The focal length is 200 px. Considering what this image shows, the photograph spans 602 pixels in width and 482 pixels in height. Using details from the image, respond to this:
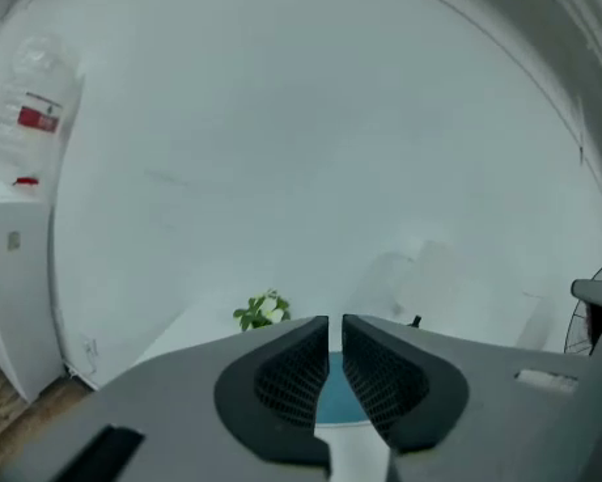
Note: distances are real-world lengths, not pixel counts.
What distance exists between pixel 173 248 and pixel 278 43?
654mm

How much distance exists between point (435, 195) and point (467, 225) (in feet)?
0.578

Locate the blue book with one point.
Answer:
(338,396)

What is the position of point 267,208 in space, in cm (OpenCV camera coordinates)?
(-8.6, -8.1, 50.4)

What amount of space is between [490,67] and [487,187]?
0.555 m

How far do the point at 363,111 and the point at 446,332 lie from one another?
2.590 feet

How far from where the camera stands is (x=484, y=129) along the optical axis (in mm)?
452

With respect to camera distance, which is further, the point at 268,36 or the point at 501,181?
the point at 501,181

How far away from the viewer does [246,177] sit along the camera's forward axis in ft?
1.610

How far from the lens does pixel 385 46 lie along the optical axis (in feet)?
1.342

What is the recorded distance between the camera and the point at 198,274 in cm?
52.8

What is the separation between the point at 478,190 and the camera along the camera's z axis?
0.495m

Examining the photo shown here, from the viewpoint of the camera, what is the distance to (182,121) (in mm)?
465

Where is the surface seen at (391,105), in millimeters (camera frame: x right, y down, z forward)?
(254, -393, 451)

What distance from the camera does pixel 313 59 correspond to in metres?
0.428

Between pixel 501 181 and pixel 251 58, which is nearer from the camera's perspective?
pixel 251 58

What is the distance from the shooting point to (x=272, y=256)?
522 mm
